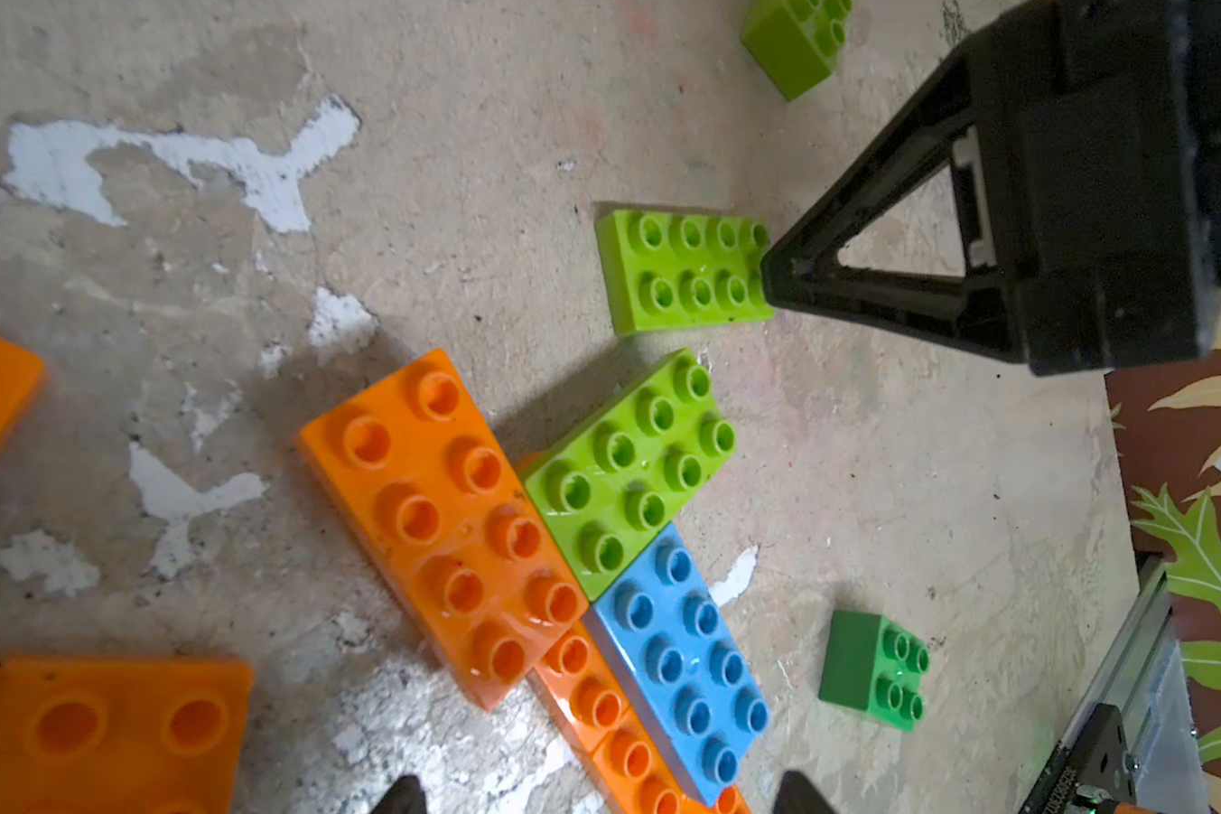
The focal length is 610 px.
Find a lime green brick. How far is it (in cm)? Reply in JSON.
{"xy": [798, 13], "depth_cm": 21.0}
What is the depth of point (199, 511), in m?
0.113
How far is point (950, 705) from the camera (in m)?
0.280
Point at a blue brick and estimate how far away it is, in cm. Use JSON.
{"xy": [654, 622], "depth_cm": 15.0}
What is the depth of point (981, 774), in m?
0.293
